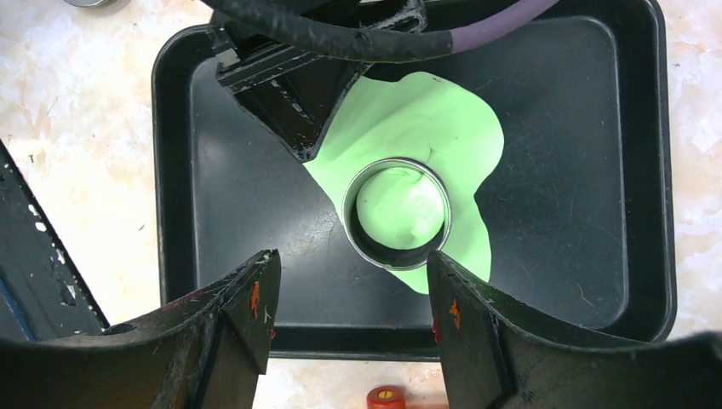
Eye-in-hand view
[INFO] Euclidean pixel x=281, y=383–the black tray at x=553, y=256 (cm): 22
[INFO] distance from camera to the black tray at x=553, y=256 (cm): 25
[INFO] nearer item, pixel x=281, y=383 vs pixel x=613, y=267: pixel x=613, y=267
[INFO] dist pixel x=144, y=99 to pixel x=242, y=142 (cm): 10
